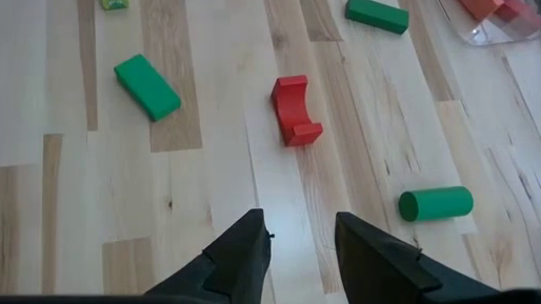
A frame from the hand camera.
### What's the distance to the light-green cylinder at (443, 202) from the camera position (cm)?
The depth is 31.4 cm.

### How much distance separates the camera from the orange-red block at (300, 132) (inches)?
Estimated at 12.1 in.

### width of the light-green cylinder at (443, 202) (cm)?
Roughly 2.8 cm.

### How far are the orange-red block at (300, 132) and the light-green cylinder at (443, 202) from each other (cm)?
approx 14.8 cm

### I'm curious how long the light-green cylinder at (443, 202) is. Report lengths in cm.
Roughly 6.9 cm at its longest.

